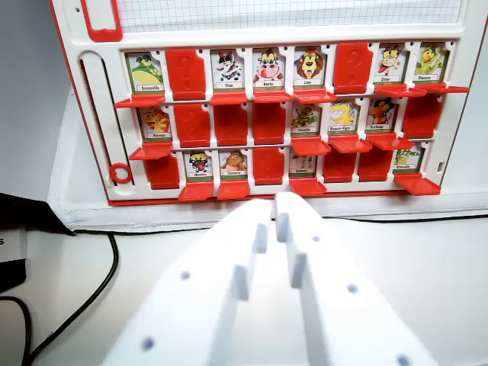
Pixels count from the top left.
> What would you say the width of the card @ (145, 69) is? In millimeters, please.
Maybe 26 mm.
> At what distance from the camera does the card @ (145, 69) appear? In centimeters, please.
The camera is 20.3 cm from the card @ (145, 69).
